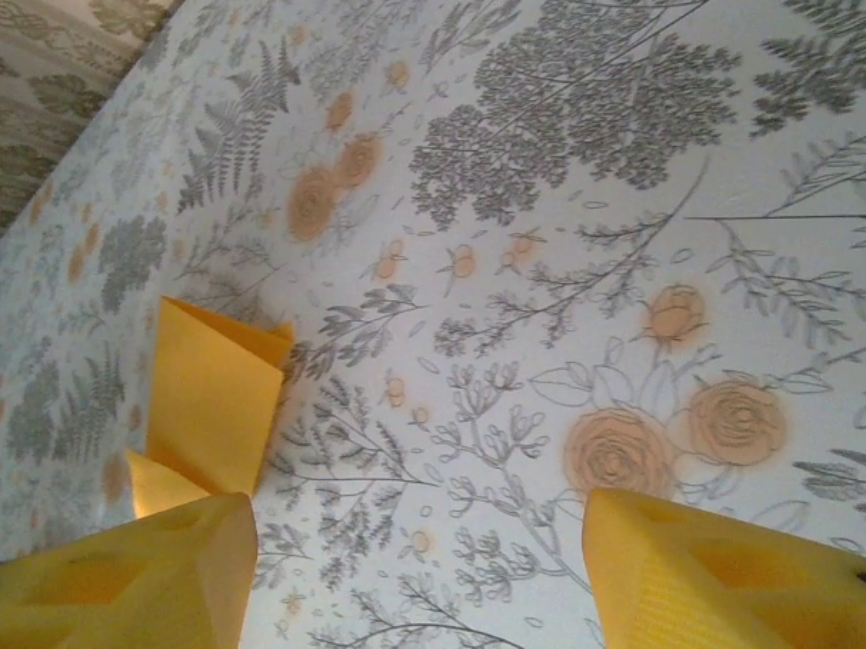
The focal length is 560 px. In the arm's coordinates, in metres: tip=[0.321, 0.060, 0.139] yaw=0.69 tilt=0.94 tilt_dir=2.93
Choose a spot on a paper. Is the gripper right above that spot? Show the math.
Paper: pixel (216, 383)
Where the gripper would land: (659, 476)
Gap right in the image ≈ -0.229 m
Gap up in the image ≈ 0.048 m
Image right, in the arm's axes = (cos(yaw), sin(yaw)) = (cos(0.69), sin(0.69)) = (0.771, 0.637)
Image up, in the arm's axes = (-sin(yaw), cos(yaw)) = (-0.637, 0.771)
Move = gap right · image right + gap up · image up = -0.229 · (0.771, 0.637) + 0.048 · (-0.637, 0.771) = (-0.207, -0.109) m
New position = tip + move = (0.321, 0.060) + (-0.207, -0.109) = (0.114, -0.049) m
Length of the move = √((-0.207)² + (-0.109)²) = 0.234 m
Lined up (within 0.02 m)? 0.234 ≥ 0.02, so no
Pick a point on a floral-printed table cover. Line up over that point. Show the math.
Floral-printed table cover: pixel (546, 202)
Where the gripper would land: (659, 476)
Gap right in the image ≈ -0.031 m
Gap up in the image ≈ 0.107 m
Image right, in the arm's axes = (cos(yaw), sin(yaw)) = (cos(0.69), sin(0.69)) = (0.771, 0.637)
Image up, in the arm's axes = (-sin(yaw), cos(yaw)) = (-0.637, 0.771)
Move = gap right · image right + gap up · image up = -0.031 · (0.771, 0.637) + 0.107 · (-0.637, 0.771) = (-0.092, 0.063) m
New position = tip + move = (0.321, 0.060) + (-0.092, 0.063) = (0.229, 0.123) m
Length of the move = √((-0.092)² + 0.063²) = 0.112 m
Lined up before the move (within 0.02 m)? 0.112 ≥ 0.02, so no
